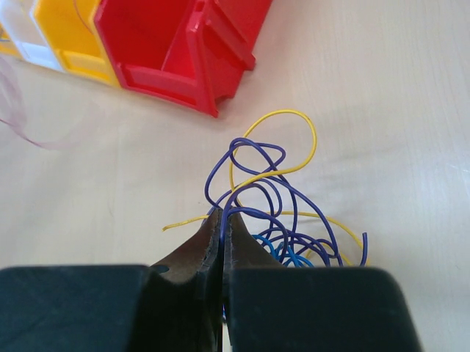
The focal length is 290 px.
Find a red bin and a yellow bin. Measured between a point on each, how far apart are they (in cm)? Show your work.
Red bin: at (181, 51), depth ≈ 29.5 cm
Yellow bin: at (66, 23), depth ≈ 30.3 cm
Offset in the image plane ≈ 12.8 cm
Depth offset = 30.3 - 29.5 = 0.8 cm
Distance = sqrt(offset in the image plane^2 + depth offset^2) = sqrt(12.8^2 + 0.8^2) = 12.8 cm
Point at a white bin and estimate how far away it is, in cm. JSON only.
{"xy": [17, 18], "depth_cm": 35.2}
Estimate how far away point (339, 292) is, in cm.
3.2
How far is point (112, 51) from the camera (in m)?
0.263
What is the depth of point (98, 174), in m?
0.331
